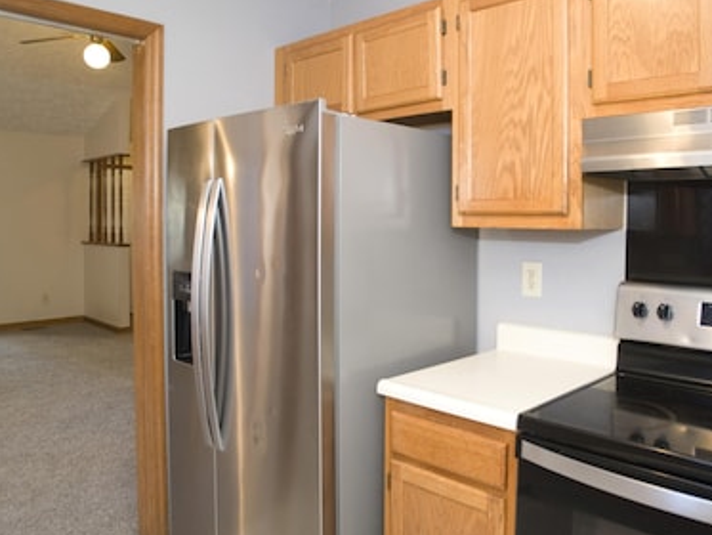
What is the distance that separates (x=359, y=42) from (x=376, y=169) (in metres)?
0.69

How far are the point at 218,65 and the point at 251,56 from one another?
0.18 metres

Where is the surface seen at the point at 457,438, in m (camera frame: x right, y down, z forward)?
(0.29, 0.47, 1.65)

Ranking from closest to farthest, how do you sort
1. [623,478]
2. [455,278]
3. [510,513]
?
1. [623,478]
2. [510,513]
3. [455,278]

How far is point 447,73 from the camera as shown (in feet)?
6.53

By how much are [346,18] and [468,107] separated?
4.04 feet

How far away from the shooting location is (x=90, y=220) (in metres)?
8.09

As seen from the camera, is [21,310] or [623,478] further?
[21,310]

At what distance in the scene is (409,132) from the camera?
6.54ft

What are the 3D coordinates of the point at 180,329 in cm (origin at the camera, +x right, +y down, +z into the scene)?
(-65, 23, 234)

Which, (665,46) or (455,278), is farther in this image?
(455,278)

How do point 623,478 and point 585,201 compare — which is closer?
point 623,478

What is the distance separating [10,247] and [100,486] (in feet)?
17.4

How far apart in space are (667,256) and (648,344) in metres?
0.28

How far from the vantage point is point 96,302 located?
8025 mm

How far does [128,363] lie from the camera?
6032mm

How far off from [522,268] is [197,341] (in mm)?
1197

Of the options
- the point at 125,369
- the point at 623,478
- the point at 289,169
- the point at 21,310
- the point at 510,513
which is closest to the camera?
the point at 623,478

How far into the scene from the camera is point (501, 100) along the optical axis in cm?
183

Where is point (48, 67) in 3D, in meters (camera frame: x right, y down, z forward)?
(-2.89, -1.91, 5.98)

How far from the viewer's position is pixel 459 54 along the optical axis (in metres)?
1.95

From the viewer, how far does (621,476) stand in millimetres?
1264

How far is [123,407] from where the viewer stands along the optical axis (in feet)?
15.7
